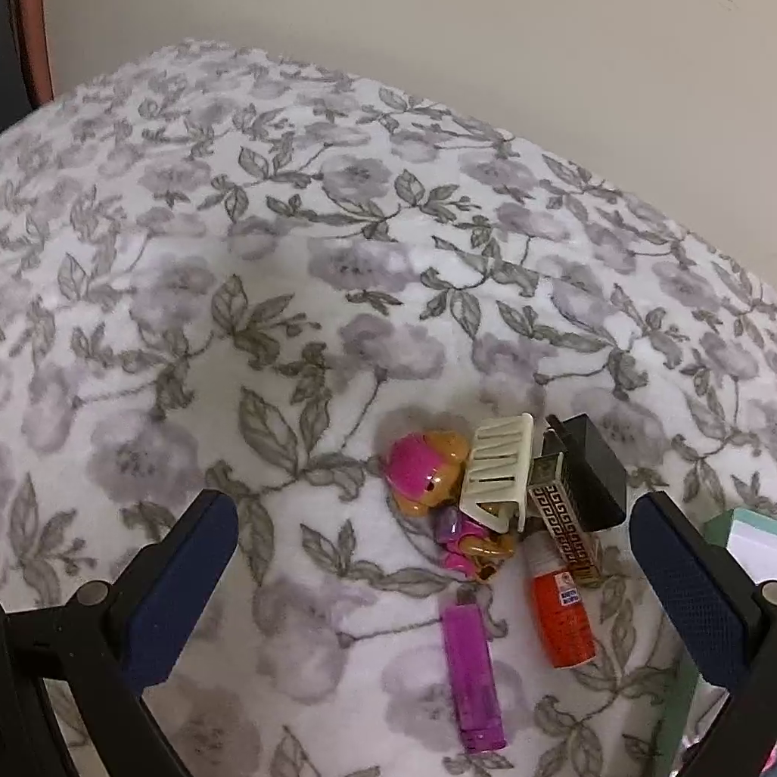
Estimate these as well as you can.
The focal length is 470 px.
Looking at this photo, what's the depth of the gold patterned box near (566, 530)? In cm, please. Close to 20.3 cm.
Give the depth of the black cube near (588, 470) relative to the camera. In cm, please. I'd say 20.9 cm.
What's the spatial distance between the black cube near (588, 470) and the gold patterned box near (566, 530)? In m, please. Around 0.031 m.
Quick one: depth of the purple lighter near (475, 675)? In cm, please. About 18.3 cm.
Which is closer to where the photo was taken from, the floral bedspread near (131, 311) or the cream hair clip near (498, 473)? The cream hair clip is in front.
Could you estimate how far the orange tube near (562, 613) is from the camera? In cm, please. Depth: 19.7 cm.
